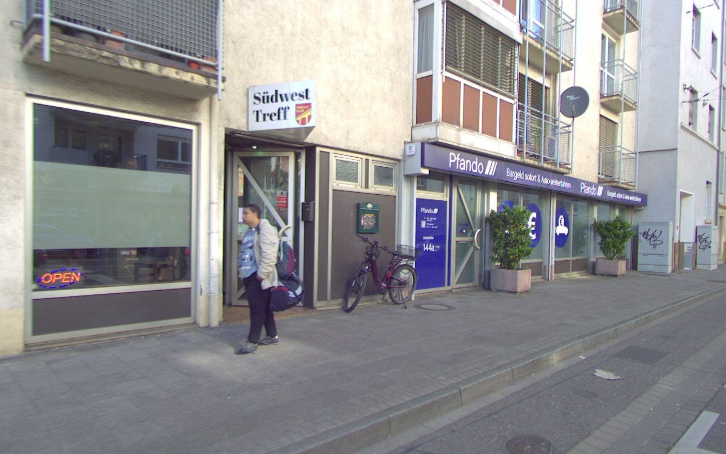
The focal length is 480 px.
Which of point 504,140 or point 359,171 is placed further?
point 504,140

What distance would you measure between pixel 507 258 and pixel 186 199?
7.55 metres

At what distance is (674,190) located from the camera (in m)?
18.8

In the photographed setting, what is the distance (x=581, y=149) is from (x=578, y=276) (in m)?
3.90

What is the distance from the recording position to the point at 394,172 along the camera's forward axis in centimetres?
906

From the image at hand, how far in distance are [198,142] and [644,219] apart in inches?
715

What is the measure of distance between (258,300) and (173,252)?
7.25 feet

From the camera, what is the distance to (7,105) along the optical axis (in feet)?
15.0

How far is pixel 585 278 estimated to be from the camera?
562 inches

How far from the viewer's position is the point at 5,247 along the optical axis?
15.0ft

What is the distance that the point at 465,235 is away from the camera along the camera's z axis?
10964mm

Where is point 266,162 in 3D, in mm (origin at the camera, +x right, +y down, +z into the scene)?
(-1838, -1166, 8883)

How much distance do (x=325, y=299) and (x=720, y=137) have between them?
80.3 feet

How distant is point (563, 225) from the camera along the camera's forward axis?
48.4ft

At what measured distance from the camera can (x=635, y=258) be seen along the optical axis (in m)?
19.4

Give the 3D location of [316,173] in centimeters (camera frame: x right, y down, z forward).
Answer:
(-75, -82, 762)

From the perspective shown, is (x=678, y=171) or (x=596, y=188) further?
(x=678, y=171)

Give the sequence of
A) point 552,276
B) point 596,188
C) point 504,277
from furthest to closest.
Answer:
point 596,188 → point 552,276 → point 504,277

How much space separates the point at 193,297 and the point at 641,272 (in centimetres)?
1634

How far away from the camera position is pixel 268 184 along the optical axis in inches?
350

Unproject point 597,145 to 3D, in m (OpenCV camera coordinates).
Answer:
(7.71, -2.59, 16.31)

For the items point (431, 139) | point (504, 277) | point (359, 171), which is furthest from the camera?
point (504, 277)

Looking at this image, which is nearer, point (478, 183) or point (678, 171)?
point (478, 183)
